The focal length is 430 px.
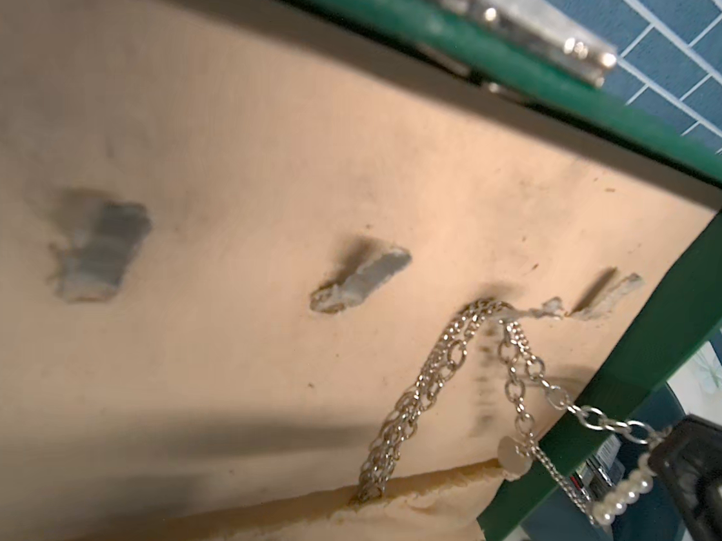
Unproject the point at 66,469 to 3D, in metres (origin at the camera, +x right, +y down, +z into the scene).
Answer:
(-0.058, 0.037, 0.090)

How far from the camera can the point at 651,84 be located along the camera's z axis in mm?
484

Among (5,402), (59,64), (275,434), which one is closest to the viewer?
(59,64)

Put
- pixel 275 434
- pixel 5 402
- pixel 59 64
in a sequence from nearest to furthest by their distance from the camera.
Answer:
pixel 59 64
pixel 5 402
pixel 275 434

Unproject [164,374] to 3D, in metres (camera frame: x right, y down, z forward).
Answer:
(-0.037, 0.019, 0.086)

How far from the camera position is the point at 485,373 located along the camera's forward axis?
0.403ft

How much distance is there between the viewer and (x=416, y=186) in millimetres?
80

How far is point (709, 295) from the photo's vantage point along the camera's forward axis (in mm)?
118

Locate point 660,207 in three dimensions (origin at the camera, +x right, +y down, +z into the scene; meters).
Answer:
(0.077, -0.015, 0.105)

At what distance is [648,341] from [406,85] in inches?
4.65

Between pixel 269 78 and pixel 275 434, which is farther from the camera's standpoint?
pixel 275 434

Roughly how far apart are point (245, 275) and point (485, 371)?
76mm

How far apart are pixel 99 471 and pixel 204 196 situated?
6.2cm

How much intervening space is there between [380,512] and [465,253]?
0.09 m

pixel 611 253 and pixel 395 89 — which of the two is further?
pixel 611 253

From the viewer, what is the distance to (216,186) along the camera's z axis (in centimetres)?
6.9

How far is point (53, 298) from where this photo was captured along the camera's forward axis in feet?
0.23

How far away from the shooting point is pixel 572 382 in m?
0.14

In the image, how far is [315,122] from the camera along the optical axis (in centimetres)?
6.8

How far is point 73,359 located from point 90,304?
0.01 metres

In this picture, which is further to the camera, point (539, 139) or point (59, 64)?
point (539, 139)

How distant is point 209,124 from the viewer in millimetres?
64

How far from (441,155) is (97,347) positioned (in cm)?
6.7
